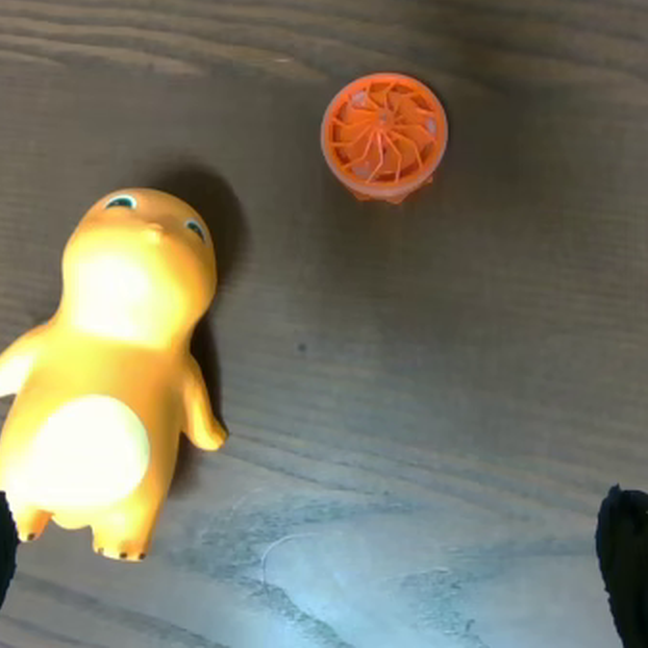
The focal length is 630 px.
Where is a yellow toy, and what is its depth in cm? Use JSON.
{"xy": [99, 372], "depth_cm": 22.6}
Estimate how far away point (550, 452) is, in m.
0.26
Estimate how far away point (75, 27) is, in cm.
30.8
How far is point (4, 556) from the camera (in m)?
0.10
